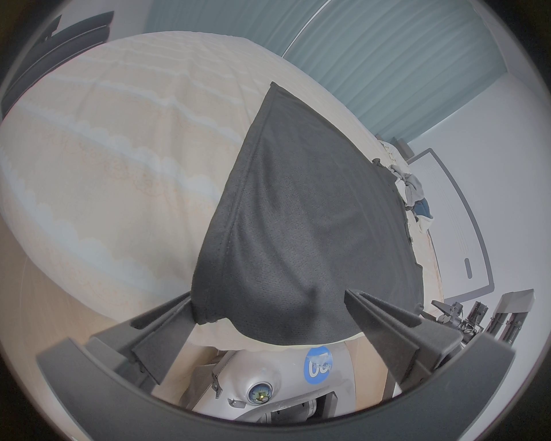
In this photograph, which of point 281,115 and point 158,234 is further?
point 281,115

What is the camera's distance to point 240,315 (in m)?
0.087

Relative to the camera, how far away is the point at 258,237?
113 millimetres

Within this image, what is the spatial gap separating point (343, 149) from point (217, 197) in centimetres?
33.3

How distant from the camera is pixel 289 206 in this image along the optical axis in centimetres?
14.4

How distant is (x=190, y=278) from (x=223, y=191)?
6.7 centimetres

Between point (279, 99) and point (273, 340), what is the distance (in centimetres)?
35.5

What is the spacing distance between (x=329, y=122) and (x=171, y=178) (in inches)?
16.58

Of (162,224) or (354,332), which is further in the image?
(354,332)

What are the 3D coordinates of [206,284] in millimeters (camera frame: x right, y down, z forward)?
(-42, 39, 82)

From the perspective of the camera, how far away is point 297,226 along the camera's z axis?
5.49 inches

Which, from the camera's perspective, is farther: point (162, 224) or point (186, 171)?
point (186, 171)

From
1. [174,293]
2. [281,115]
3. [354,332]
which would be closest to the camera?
[174,293]

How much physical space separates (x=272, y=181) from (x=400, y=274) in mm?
353

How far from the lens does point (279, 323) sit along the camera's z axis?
9.7 cm

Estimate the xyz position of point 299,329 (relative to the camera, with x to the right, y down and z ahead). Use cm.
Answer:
(2.0, 8.8, 10.3)

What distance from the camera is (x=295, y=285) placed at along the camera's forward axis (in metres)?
0.116

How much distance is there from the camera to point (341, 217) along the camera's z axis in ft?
0.630

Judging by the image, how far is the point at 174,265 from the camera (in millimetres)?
77

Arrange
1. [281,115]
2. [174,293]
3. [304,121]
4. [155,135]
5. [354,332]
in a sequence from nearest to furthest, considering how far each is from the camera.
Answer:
1. [174,293]
2. [155,135]
3. [354,332]
4. [281,115]
5. [304,121]

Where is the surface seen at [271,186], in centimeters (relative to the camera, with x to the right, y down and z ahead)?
(-0.4, -3.2, 14.0)

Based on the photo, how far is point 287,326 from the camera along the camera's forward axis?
9.9 centimetres

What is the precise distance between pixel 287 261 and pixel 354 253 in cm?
11.3
